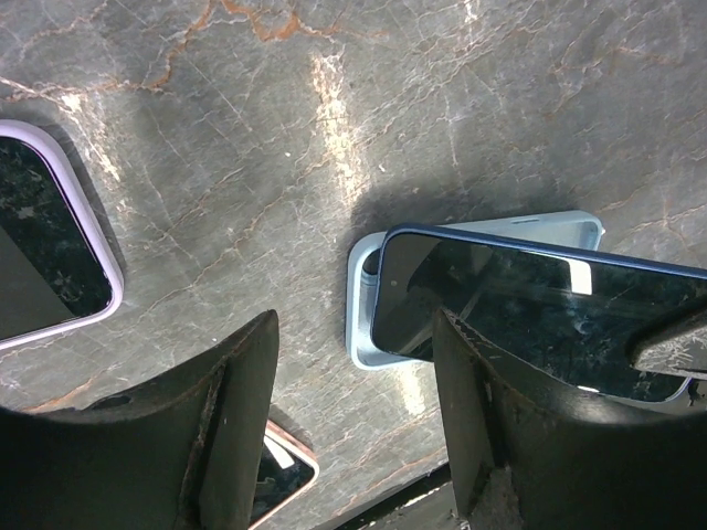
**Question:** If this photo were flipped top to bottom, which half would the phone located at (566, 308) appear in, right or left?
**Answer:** Right

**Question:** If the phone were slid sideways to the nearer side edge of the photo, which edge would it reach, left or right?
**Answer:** Right

